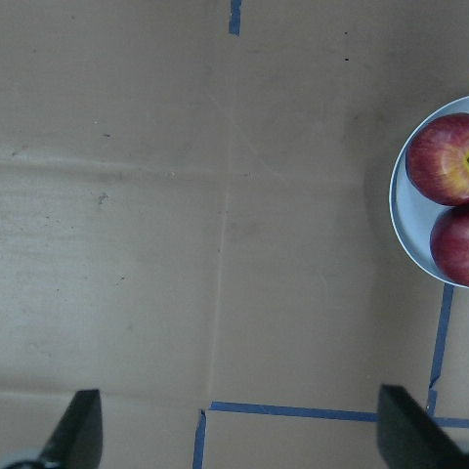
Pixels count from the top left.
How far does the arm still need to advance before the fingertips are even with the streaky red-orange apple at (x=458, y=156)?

~22 centimeters.

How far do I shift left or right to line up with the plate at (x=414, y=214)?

Right 19 centimeters.

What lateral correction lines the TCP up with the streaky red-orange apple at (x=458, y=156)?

Right 19 centimeters.

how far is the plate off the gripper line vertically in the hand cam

Up 5 centimeters.

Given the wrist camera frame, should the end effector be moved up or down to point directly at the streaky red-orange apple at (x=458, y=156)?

Up.

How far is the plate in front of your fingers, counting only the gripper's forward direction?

~28 centimeters.

